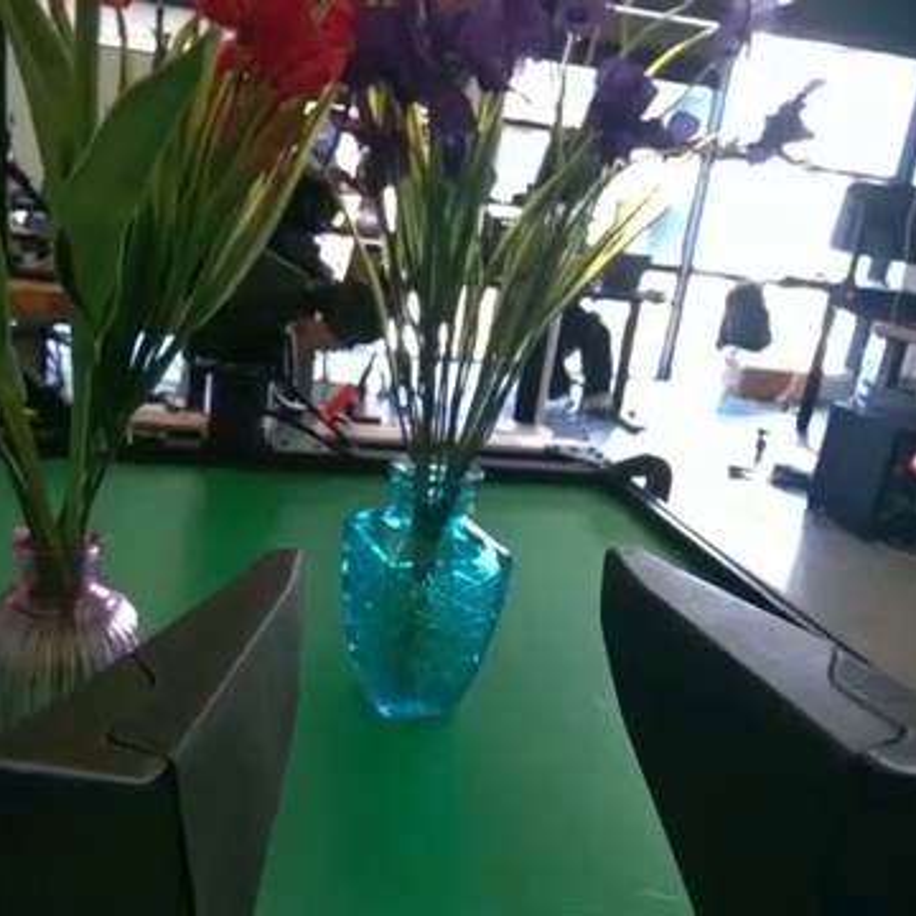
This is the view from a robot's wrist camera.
1. Compared to 0.04 metres, is the blue vase wider?
A. No B. Yes
B.
